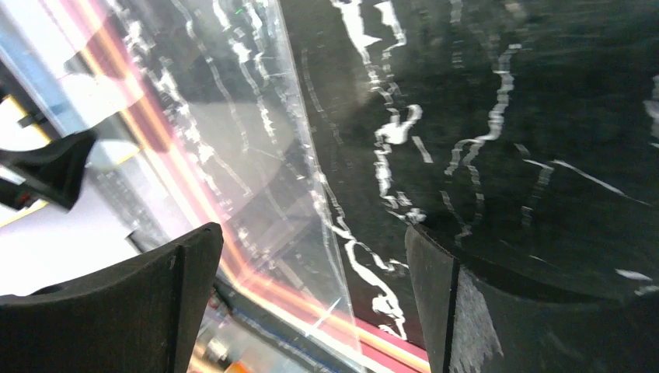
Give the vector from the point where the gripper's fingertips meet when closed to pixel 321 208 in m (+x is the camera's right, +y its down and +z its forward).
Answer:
(0.003, -0.007, 0.040)

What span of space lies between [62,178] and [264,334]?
1.045 ft

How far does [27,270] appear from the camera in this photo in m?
0.67

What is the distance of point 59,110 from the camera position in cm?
45.8

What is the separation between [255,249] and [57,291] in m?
0.22

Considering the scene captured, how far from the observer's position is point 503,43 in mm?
87

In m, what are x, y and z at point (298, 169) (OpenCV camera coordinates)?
(-0.017, -0.011, 0.180)

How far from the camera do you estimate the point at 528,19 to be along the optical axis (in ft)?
0.26

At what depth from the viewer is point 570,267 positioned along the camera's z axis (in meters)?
0.11

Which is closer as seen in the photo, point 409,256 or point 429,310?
point 429,310

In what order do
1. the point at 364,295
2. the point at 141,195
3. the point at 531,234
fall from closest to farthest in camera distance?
the point at 531,234
the point at 364,295
the point at 141,195

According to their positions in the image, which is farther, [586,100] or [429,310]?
[429,310]

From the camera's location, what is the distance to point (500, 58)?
0.09 meters

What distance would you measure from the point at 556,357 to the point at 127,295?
89mm

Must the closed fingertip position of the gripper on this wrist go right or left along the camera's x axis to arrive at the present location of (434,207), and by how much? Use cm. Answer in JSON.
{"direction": "right", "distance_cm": 5.0}

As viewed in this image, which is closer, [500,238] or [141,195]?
[500,238]

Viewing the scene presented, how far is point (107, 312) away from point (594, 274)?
0.457 feet

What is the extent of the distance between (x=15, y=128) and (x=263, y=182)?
1.857ft

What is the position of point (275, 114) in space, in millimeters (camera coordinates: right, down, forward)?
(-27, -37, 164)

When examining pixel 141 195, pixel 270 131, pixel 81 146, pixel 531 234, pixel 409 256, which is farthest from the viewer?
pixel 141 195

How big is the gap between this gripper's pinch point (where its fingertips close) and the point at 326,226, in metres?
0.05

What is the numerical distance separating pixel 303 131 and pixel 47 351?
0.12 meters

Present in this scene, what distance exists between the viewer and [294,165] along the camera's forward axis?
0.594 ft

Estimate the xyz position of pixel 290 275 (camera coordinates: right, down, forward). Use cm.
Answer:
(-3.3, 7.1, 28.0)

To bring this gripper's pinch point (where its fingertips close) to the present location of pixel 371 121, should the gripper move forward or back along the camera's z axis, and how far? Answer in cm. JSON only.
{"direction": "back", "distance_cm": 1.9}

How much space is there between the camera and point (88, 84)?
31.4 cm

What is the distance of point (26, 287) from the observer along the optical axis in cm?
66.7
